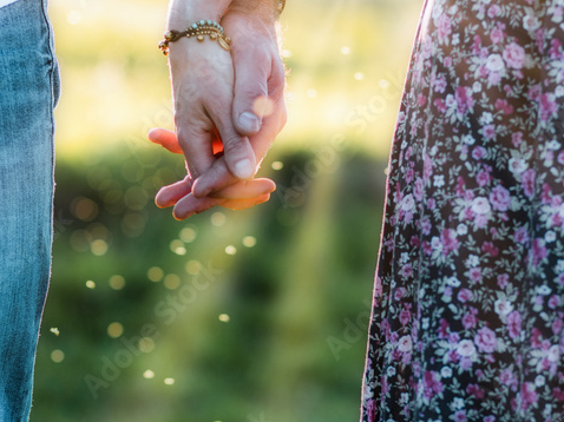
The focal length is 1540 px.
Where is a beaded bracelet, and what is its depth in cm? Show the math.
Location: (198, 33)
Opposite edges: (161, 40), (224, 31)
Apparent size = √((224 − 161)² + (40 − 31)²) = 64 px
True size ≈ 5.5 cm
Distance from the camera = focal length × true size ÷ apparent size = 1540 × 5.5 ÷ 64 = 132.3 cm
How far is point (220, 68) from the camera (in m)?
1.309
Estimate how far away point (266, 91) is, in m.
1.322
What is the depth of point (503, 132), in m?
1.222
